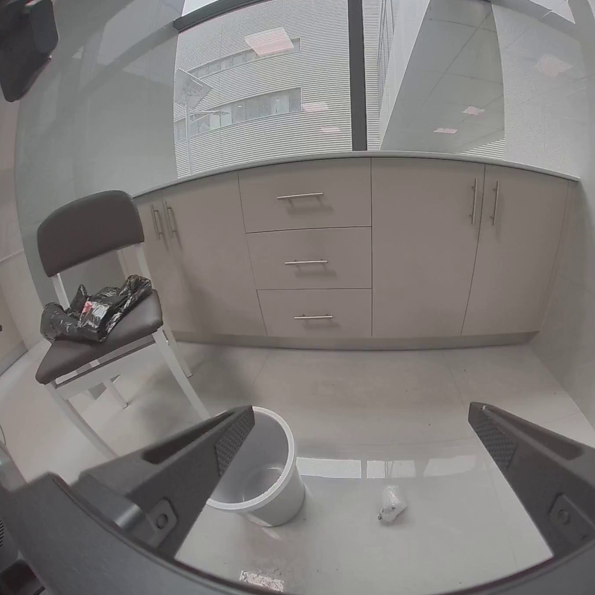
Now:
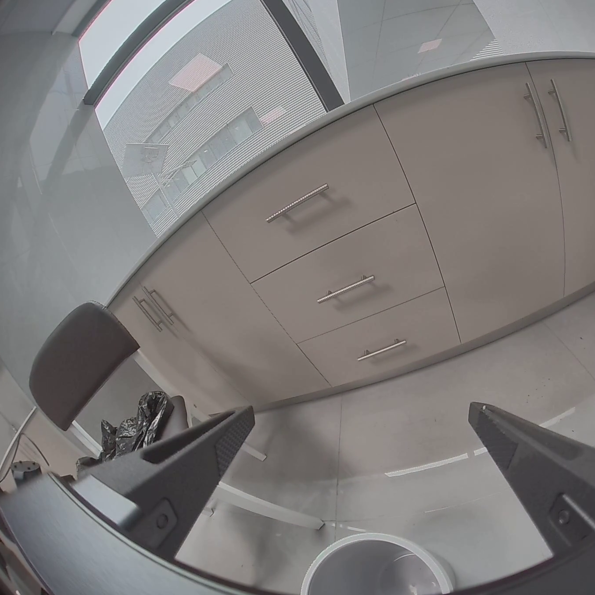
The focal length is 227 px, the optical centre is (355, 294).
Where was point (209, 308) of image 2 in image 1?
[207, 238]
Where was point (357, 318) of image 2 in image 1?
[306, 287]
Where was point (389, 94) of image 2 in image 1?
[382, 156]
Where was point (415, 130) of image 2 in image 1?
[389, 183]
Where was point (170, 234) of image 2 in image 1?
[207, 174]
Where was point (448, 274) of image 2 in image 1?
[376, 281]
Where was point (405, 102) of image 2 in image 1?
[390, 164]
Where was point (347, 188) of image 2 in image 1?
[334, 200]
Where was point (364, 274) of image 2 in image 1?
[322, 258]
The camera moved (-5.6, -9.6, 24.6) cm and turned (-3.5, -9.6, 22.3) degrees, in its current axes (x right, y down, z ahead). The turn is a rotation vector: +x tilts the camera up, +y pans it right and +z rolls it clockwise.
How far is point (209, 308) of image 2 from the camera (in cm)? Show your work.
In image 1: (207, 238)
Lens distortion: too large to triangulate
Depth ≈ 60.0 cm
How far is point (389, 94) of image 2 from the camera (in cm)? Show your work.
In image 1: (382, 156)
Lens distortion: too large to triangulate
Depth ≈ 34.6 cm
